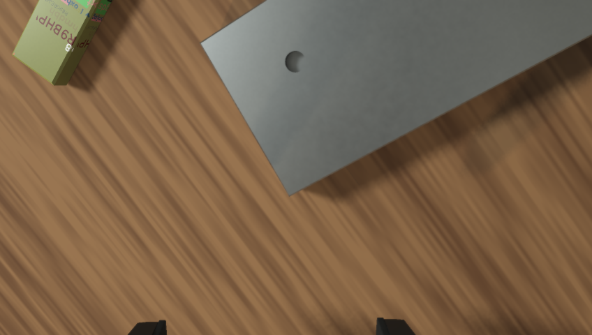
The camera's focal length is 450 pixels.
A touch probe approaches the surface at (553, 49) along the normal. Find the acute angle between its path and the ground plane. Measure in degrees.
89
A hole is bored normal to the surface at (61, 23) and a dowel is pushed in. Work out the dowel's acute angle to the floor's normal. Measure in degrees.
0
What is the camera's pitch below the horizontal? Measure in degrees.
76
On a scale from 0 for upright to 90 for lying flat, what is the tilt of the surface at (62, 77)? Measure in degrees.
1
